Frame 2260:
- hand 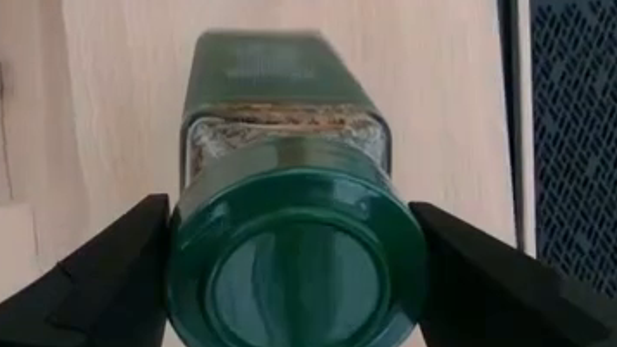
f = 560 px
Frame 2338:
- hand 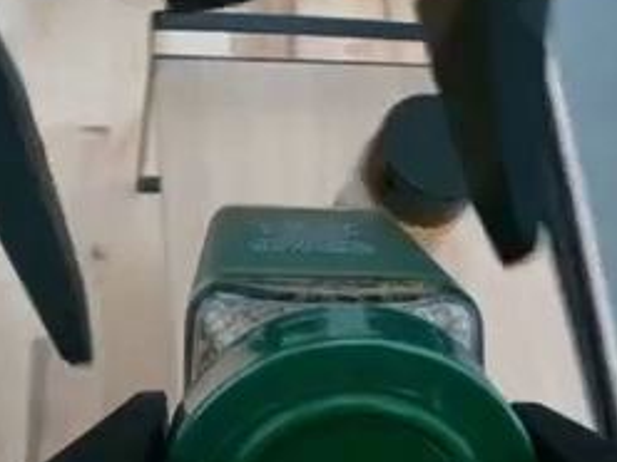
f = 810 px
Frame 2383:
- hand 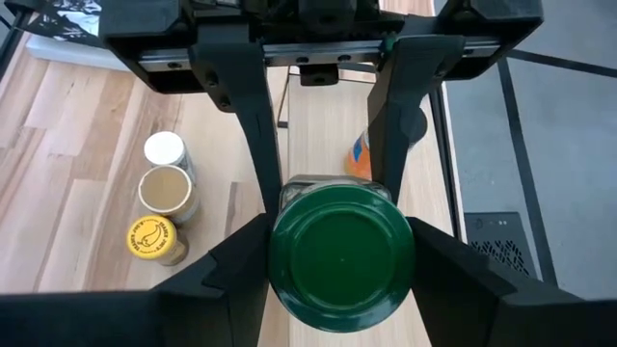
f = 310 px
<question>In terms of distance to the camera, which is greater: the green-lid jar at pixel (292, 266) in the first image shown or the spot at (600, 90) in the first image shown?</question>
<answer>Comparing the green-lid jar at pixel (292, 266) in the first image shown with the spot at (600, 90) in the first image shown, the object at greater depth is the spot at (600, 90) in the first image shown.</answer>
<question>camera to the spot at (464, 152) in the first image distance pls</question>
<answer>The distance between the lens and the spot at (464, 152) in the first image is 27.2 centimetres.</answer>
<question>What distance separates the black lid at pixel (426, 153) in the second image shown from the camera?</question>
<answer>In camera coordinates, the black lid at pixel (426, 153) in the second image shown has a depth of 29.5 centimetres.</answer>
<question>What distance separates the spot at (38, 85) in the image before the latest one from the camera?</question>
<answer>The spot at (38, 85) in the image before the latest one is at a depth of 57.0 centimetres.</answer>
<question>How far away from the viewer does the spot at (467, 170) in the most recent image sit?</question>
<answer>The spot at (467, 170) in the most recent image lies at roughly 149.8 centimetres from the camera.</answer>
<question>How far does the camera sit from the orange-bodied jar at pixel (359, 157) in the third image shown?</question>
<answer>The depth of the orange-bodied jar at pixel (359, 157) in the third image shown is 32.8 centimetres.</answer>
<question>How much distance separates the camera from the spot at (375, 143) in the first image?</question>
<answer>By my estimate, the spot at (375, 143) in the first image is 11.1 centimetres from the camera.</answer>
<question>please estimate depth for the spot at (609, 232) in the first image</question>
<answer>The scene depth at the spot at (609, 232) in the first image is 65.8 centimetres.</answer>
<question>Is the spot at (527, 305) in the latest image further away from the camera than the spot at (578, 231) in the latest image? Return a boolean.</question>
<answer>false</answer>
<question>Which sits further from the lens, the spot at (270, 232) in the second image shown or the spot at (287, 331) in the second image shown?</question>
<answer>Between the spot at (270, 232) in the second image shown and the spot at (287, 331) in the second image shown, the one that lies farther from the camera is the spot at (270, 232) in the second image shown.</answer>
